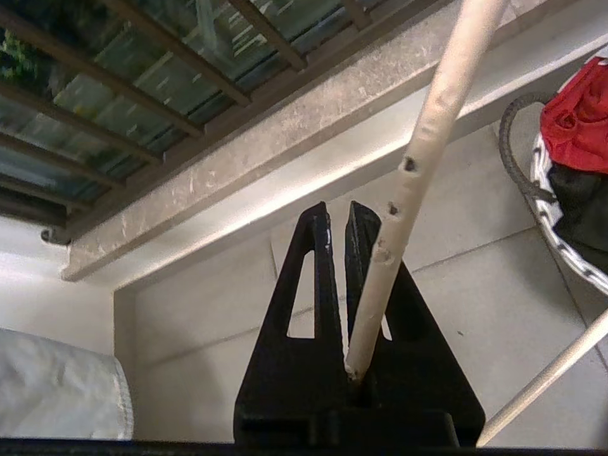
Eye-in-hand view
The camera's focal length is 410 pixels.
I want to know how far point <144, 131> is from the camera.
~853 mm
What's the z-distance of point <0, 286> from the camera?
~1065 mm
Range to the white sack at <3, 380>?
~553 mm
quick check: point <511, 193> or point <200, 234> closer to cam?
Point <511, 193>
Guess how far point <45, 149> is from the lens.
~843 mm
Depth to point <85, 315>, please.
~1231 mm
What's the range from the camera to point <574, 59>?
~754 mm
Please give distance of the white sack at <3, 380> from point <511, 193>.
~916 mm
